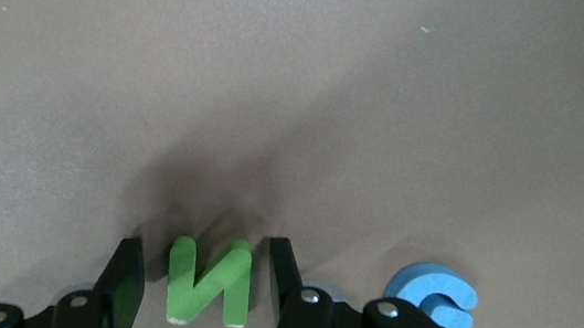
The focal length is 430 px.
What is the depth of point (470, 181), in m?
0.16
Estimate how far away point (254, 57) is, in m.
0.15
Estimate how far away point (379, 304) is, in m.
0.11
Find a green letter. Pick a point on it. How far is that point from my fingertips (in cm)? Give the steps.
Where the fingertips would meet: at (205, 259), depth ≈ 16.4 cm
Green letter: at (226, 275), depth ≈ 15.4 cm
Ahead = object depth - fingertip depth = 15.4 - 16.4 = -1.0 cm
Right of the fingertips ≈ 0.9 cm
Down from the fingertips ≈ 0.3 cm
Total distance = sqrt(ahead^2 + right^2 + down^2) = sqrt((-1.0)^2 + 0.9^2 + 0.3^2) = 1.4 cm
